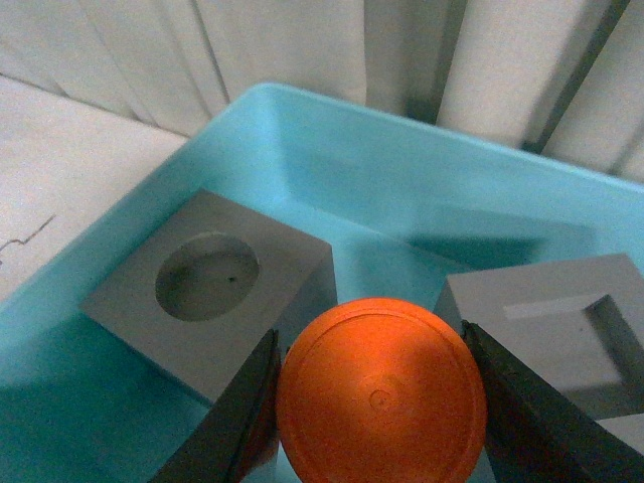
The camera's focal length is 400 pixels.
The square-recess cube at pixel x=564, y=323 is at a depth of 7 inches.
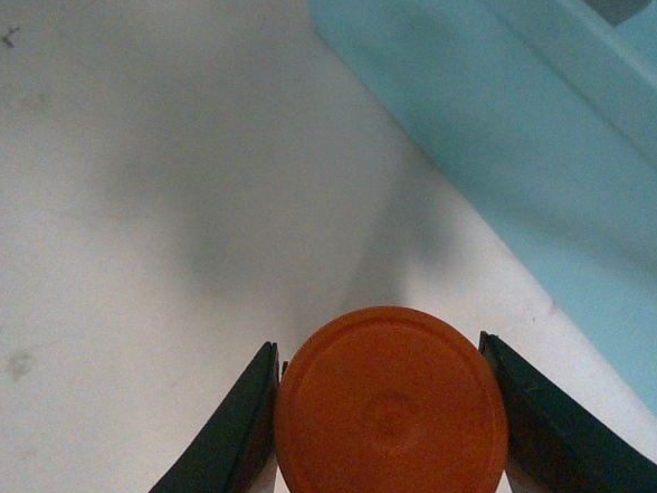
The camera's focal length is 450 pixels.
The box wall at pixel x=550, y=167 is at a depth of 5 inches.
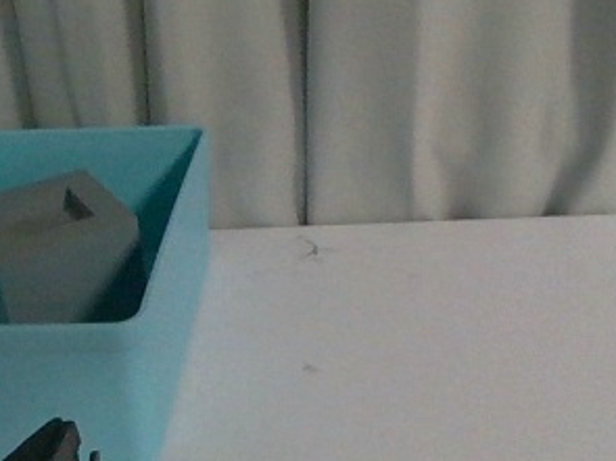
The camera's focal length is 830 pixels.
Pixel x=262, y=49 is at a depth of 23 inches.
